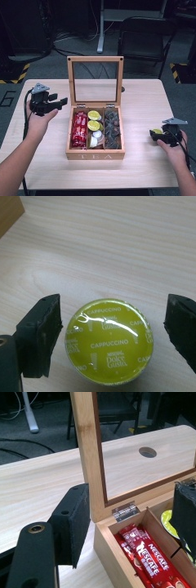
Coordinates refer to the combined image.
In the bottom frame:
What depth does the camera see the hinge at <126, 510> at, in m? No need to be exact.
0.25 m.
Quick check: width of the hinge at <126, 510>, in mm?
18 mm.
